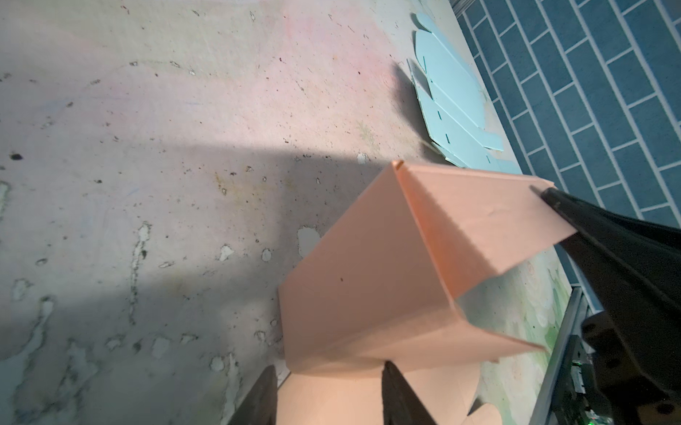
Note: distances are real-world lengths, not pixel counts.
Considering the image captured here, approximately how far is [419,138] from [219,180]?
0.841 feet

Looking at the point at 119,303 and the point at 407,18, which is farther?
the point at 407,18

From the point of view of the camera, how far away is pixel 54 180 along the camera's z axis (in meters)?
0.098

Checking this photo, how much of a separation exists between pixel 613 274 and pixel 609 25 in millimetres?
701

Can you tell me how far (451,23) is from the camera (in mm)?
615

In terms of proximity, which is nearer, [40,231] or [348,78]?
[40,231]

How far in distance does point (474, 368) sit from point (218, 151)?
28.4cm

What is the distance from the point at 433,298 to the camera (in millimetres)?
62

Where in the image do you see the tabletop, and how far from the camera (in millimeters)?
(139, 146), 122 millimeters

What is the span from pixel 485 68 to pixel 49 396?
89.4cm

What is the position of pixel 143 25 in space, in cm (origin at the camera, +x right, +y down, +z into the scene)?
(-11.5, -10.1, 14.7)

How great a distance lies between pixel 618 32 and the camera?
1.766 feet

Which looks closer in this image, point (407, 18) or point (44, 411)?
point (44, 411)

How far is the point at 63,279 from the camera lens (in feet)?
0.292

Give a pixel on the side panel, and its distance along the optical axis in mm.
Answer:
(358, 297), 84 mm

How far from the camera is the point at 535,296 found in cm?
40.6

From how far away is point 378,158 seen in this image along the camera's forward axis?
0.251 metres

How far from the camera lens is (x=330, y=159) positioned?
0.207 m

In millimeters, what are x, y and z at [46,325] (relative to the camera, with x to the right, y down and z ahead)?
(-109, 39, 82)
